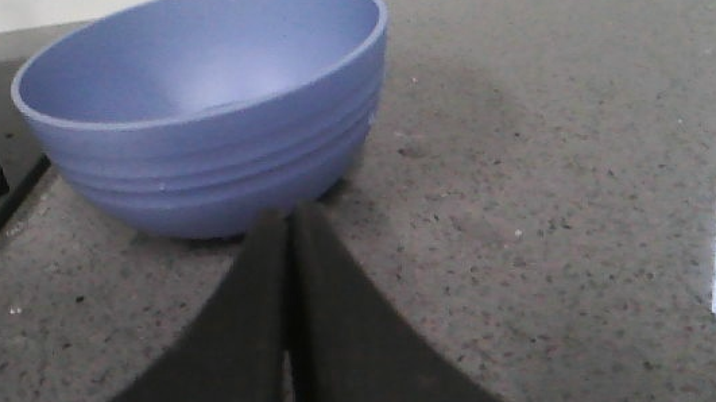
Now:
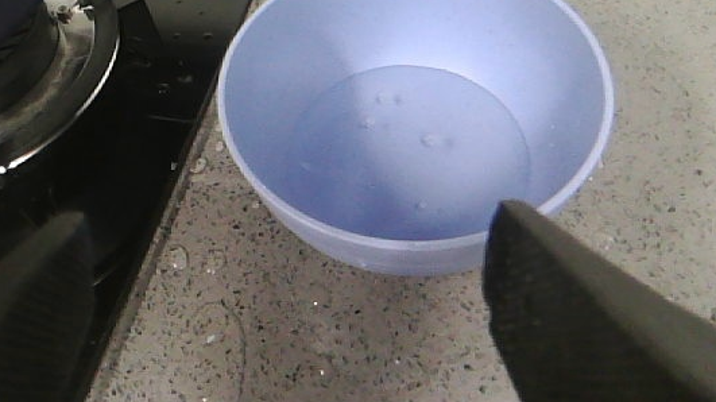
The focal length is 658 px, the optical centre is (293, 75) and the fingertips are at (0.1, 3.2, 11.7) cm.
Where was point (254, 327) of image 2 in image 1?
[59, 346]
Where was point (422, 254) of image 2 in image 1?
[207, 125]
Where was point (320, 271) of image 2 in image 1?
[143, 282]
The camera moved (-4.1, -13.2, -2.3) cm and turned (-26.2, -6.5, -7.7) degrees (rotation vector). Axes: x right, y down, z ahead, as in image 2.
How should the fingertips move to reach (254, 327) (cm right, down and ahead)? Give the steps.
Match in image 1: (59, 346)
Lens distortion: small
With the camera's turn undone = (59, 346) rotated by (26.2, 6.5, 7.7) degrees = (142, 3)
Disparity in y = 3 - 327 = -324 px
Pixels from centre = 3 - 75 = -72 px
Depth = (focal length × move down - pixels from centre × move ahead) / disparity = (658 × (-13.2) - (-72) × (-2.3)) / (-324) = (-8685.6 - 165.6) / (-324) = -8851.2 / (-324) = 27.3 cm
Right of the camera = (x - centre x) × depth / focal length = (254 - 293) × 27.3 / 658 = -1.6 cm
Down from the camera = (y - centre y) × depth / focal length = (327 - 75) × 27.3 / 658 = 10.5 cm
Offset = (right, down, depth) - fingertips = (-1.6, 10.5, 27.3) - (0.1, 3.2, 11.7) = (-1.7, 7.3, 15.6) cm
Is that point where the fingertips would close? no
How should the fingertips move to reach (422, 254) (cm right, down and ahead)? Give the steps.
Match in image 1: (207, 125)
Lens distortion: small
With the camera's turn undone = (207, 125) rotated by (26.2, 6.5, 7.7) degrees = (295, -195)
Disparity in y = -195 - 254 = -449 px
Pixels from centre = -195 - 75 = -270 px
Depth = (focal length × move down - pixels from centre × move ahead) / disparity = (658 × (-13.2) - (-270) × (-2.3)) / (-449) = (-8685.6 - 621) / (-449) = -9306.6 / (-449) = 20.7 cm
Right of the camera = (x - centre x) × depth / focal length = (422 - 293) × 20.7 / 658 = 4.1 cm
Down from the camera = (y - centre y) × depth / focal length = (254 - 75) × 20.7 / 658 = 5.6 cm
Offset = (right, down, depth) - fingertips = (4.1, 5.6, 20.7) - (0.1, 3.2, 11.7) = (4.0, 2.4, 9.0) cm
Is that point where the fingertips would close? no
